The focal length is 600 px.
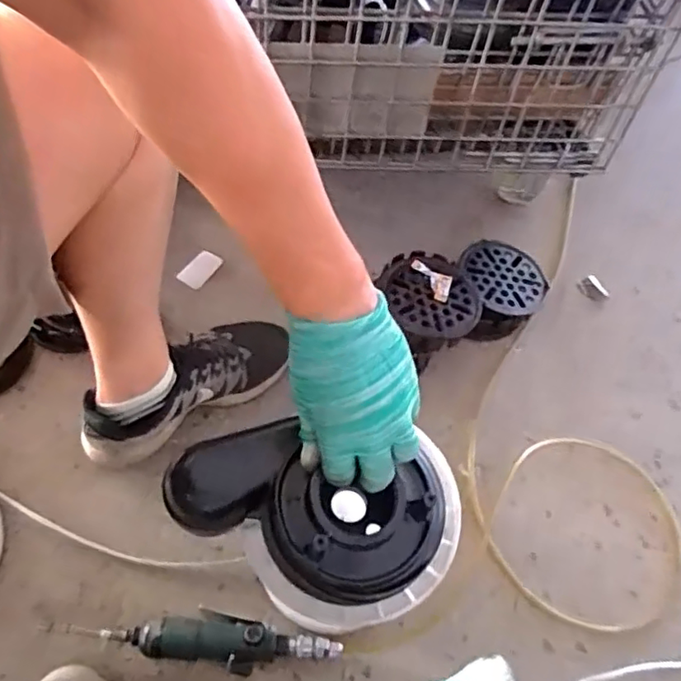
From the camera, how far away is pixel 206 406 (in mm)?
762

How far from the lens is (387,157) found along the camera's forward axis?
85.9 centimetres

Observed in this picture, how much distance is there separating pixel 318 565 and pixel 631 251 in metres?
0.735

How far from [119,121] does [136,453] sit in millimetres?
399

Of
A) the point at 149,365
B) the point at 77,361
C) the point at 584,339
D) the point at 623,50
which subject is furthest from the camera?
the point at 584,339

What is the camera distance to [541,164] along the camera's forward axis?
0.826m

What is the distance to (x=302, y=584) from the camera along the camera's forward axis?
0.470m

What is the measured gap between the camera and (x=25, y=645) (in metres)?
0.621

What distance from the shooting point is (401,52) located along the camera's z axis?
2.204ft

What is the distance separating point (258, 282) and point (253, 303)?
0.119ft

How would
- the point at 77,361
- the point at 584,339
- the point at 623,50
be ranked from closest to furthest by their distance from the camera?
the point at 623,50 < the point at 77,361 < the point at 584,339

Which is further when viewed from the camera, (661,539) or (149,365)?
(661,539)

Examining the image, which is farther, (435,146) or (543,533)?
(435,146)

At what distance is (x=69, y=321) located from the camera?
741 mm

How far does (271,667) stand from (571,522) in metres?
0.397

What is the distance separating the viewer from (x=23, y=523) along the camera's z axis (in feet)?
2.230

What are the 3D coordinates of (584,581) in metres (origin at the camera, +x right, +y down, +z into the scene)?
(0.291, 0.289, 0.716)

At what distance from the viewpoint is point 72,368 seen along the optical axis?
2.615 ft

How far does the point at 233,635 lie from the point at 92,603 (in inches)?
6.52

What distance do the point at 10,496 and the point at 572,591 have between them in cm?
68.0

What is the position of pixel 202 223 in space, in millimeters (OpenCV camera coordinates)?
(-214, -181, 916)

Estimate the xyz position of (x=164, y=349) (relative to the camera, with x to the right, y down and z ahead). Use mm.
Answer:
(-193, 11, 646)

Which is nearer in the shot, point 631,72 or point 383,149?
point 631,72
